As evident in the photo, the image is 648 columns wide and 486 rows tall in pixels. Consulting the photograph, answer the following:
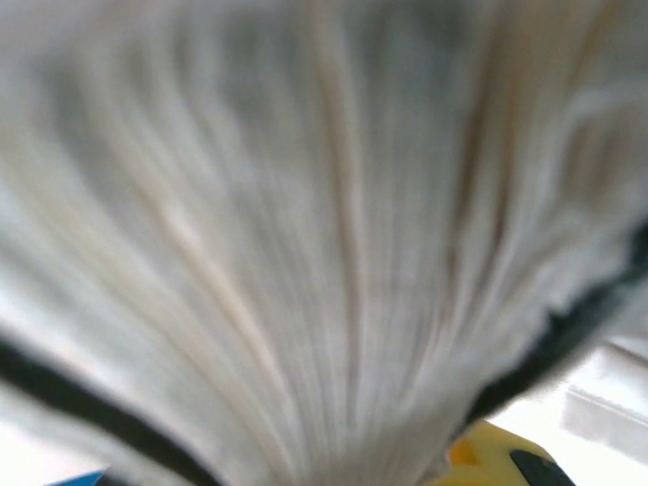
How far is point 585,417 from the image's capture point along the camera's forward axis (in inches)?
10.22

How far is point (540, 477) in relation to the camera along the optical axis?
57mm

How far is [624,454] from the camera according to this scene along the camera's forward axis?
244 mm

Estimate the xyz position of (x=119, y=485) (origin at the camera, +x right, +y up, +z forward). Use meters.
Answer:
(-0.025, -0.030, 0.055)

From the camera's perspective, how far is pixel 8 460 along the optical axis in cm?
66.3

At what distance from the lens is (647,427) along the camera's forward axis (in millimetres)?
234

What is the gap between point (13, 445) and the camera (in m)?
0.67

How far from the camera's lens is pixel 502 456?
61 millimetres

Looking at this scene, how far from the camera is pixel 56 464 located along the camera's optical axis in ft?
2.30

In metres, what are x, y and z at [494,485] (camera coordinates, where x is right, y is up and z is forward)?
(0.021, -0.030, 0.056)

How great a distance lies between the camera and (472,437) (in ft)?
0.22
